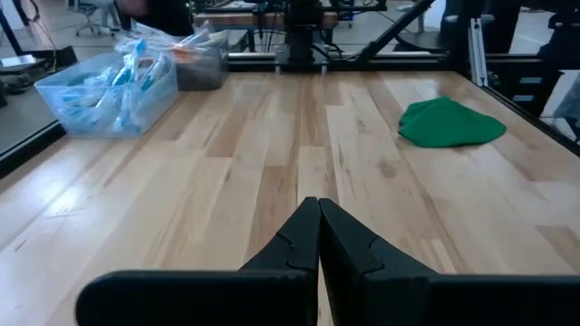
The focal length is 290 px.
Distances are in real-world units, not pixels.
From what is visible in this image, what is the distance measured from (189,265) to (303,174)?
0.164m

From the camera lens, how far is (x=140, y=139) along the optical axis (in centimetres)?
43.5

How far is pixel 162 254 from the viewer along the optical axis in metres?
0.259

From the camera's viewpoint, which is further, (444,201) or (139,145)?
(139,145)

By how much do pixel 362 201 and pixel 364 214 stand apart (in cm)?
1.9

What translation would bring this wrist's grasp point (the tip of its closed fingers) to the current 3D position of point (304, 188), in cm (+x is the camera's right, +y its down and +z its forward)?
(0.4, 0.7, 22.3)

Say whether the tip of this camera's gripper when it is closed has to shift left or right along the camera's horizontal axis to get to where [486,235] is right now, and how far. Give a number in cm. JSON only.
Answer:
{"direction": "right", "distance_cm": 17.0}

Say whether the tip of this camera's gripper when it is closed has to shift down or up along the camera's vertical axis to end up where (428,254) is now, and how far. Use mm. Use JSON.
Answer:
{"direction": "down", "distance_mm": 58}

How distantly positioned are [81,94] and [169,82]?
14.9 cm

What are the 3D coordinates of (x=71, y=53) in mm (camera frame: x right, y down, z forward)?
(-2939, -1488, 3867)

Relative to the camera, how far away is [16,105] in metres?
2.797

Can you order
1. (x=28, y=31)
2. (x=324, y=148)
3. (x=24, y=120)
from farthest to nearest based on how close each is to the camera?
(x=28, y=31) → (x=24, y=120) → (x=324, y=148)

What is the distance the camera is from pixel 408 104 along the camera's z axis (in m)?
0.522

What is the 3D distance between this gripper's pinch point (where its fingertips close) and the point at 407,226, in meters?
0.203

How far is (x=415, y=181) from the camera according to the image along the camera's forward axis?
33.9 centimetres

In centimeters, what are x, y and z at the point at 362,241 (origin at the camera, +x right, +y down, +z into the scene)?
(1.7, 1.9, 7.2)

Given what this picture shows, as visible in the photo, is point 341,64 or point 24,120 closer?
point 341,64

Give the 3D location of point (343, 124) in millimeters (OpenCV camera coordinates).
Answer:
(82, -64, 462)

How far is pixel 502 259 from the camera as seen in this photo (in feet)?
0.812

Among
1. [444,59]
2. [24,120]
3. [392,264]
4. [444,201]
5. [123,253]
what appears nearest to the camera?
[392,264]

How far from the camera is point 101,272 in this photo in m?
0.245

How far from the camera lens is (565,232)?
270mm

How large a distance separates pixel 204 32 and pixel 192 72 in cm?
10.1

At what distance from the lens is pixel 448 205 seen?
0.306 m

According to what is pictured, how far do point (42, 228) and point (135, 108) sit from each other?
0.219m

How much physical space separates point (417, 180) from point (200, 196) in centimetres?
24.8

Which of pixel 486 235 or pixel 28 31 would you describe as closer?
pixel 486 235
